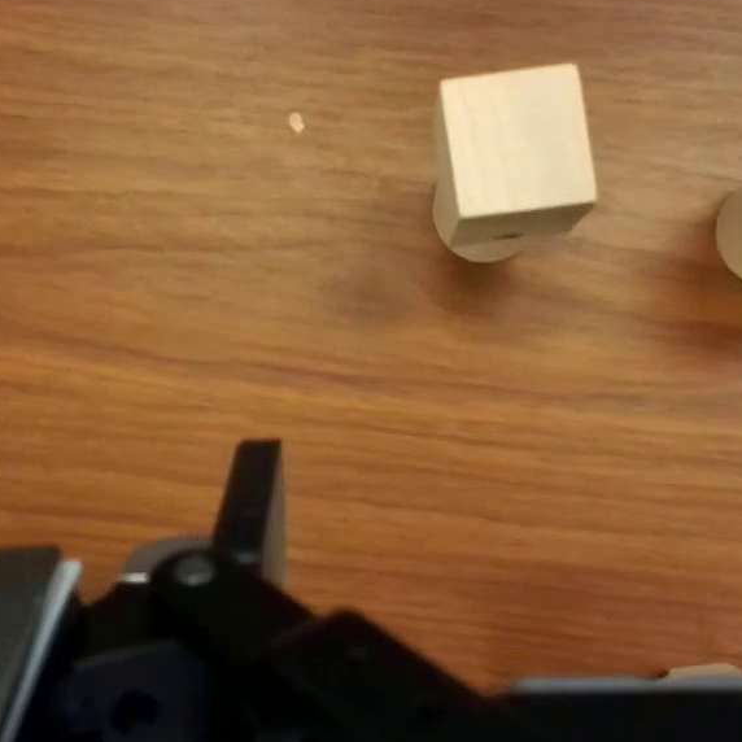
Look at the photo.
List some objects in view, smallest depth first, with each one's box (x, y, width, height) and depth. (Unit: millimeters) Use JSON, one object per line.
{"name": "wooden cube", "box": [433, 64, 164, 198], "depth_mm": 201}
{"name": "wooden cylinder", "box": [433, 180, 96, 83], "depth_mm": 228}

